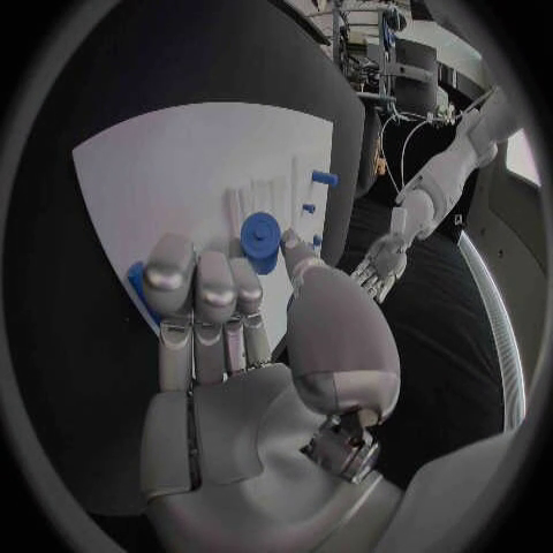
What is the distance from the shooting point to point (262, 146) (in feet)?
0.486

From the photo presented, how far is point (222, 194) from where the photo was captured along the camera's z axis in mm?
135

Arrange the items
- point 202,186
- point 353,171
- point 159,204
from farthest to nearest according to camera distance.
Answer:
point 353,171
point 202,186
point 159,204

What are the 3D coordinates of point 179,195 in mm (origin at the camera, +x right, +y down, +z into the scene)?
(-73, -51, 103)

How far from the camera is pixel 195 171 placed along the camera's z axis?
0.106m

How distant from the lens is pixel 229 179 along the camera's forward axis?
134 millimetres

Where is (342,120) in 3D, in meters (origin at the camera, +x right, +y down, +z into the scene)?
(0.178, -0.315, 0.293)

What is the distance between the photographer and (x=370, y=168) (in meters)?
1.135

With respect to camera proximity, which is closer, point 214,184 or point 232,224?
point 214,184

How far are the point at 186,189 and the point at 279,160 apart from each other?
12.1 cm

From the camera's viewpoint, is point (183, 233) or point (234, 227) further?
point (234, 227)

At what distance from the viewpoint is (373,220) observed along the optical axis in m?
1.813

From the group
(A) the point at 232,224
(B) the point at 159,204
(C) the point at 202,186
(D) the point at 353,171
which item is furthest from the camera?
(D) the point at 353,171

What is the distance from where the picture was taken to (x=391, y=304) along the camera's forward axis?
0.955 metres

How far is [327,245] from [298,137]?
348mm

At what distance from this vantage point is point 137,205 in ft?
0.263

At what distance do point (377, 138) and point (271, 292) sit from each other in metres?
1.608

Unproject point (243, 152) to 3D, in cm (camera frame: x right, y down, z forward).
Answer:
(-2.8, -9.8, 13.4)

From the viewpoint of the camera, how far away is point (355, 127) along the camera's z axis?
1.260 feet

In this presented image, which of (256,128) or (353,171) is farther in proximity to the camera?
(353,171)

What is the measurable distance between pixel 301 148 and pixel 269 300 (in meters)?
0.205

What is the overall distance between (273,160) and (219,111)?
3.28 inches

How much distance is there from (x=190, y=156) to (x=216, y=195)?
1.48 inches
